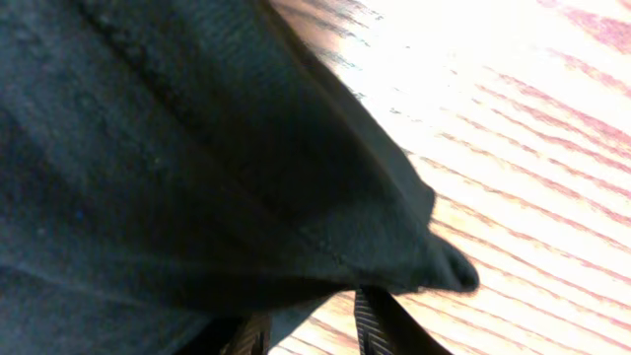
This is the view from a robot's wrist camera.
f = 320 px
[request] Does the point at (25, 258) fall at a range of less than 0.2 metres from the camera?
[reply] Yep.
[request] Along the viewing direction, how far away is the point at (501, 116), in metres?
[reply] About 0.096 metres.
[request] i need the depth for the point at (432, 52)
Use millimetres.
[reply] About 89 millimetres.
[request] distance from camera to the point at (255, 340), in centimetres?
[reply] About 7.6 centimetres.
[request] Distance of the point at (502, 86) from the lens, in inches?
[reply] About 3.7 inches.
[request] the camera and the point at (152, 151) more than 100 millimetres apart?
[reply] Nope.
